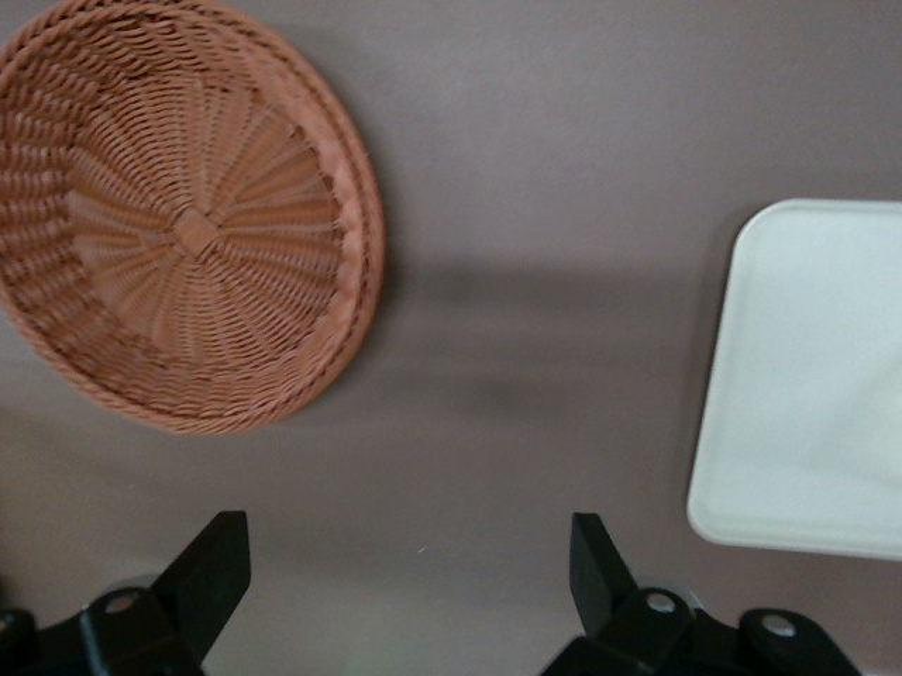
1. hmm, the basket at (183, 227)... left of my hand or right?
I'm going with left.
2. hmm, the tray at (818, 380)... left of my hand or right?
I'm going with right.
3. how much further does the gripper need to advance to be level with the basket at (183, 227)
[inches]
Roughly 10.3 in.
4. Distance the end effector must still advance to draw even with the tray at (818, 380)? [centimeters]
Looks like 23.2 cm.
